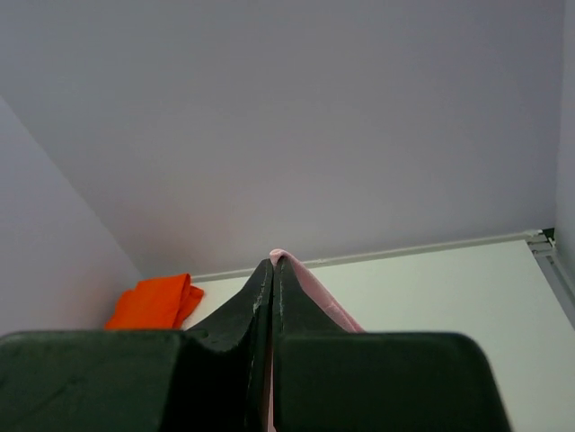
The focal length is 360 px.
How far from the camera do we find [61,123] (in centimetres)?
89.6

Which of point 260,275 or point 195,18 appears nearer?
point 260,275

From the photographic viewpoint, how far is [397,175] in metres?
0.80

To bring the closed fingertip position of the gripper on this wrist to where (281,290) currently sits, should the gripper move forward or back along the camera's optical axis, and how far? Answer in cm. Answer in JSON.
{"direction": "back", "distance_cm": 4.5}

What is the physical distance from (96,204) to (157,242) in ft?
0.68

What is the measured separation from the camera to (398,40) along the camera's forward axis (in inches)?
24.77

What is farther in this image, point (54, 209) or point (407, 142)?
point (54, 209)

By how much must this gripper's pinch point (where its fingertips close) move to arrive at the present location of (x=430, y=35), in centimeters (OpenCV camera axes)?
(25.3, -33.9, 46.6)

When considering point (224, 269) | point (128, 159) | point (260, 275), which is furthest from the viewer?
point (224, 269)

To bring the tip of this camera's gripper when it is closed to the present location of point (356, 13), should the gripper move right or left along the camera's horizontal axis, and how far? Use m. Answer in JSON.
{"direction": "right", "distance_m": 0.123}

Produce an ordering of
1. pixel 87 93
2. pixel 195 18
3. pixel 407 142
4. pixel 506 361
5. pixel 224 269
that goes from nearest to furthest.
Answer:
pixel 506 361 → pixel 195 18 → pixel 407 142 → pixel 87 93 → pixel 224 269

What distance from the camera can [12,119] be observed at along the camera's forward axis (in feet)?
2.83

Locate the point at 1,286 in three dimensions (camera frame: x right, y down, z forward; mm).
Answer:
(-652, 154, 794)

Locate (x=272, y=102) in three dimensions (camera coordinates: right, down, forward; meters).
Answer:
(-0.035, -0.246, 0.750)

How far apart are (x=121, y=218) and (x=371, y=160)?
2.457ft

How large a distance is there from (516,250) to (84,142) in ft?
3.52

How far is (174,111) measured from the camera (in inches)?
31.73

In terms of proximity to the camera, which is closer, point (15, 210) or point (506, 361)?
point (506, 361)

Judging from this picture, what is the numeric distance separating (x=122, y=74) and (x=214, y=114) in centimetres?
21.9

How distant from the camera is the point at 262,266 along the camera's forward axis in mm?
131

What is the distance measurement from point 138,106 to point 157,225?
0.37 metres

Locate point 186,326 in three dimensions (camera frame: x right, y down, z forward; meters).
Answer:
(-0.270, 0.282, 0.928)

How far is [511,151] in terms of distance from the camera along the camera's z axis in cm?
70.6

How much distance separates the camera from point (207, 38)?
69.2 cm

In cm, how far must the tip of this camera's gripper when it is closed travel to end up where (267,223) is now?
81.9

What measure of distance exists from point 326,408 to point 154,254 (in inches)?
47.42

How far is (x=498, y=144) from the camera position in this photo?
704 millimetres
